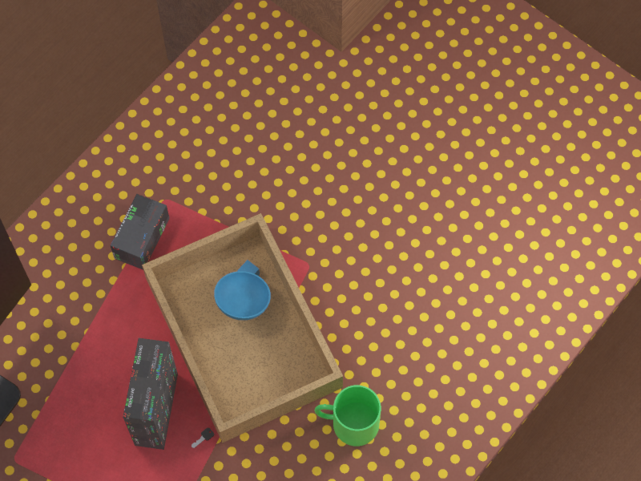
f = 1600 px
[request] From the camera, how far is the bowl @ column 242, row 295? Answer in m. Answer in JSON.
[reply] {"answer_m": 3.2}
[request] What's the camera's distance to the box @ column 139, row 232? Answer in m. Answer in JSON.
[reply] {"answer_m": 3.2}
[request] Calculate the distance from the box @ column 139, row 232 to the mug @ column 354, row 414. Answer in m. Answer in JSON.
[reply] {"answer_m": 0.6}
